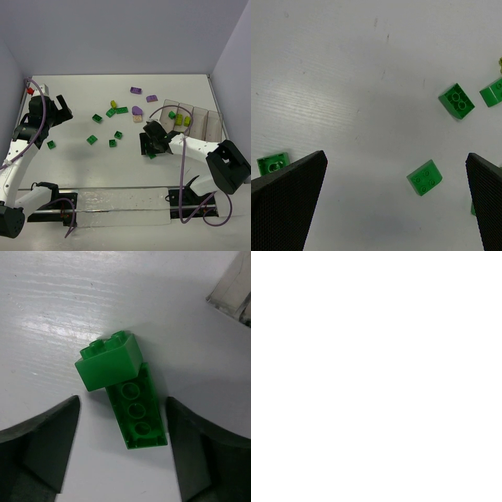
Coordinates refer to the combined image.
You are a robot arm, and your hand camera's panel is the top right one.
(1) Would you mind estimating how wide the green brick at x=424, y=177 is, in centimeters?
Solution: About 4.5 centimeters.
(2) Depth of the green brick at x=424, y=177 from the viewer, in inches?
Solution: About 14.0 inches.
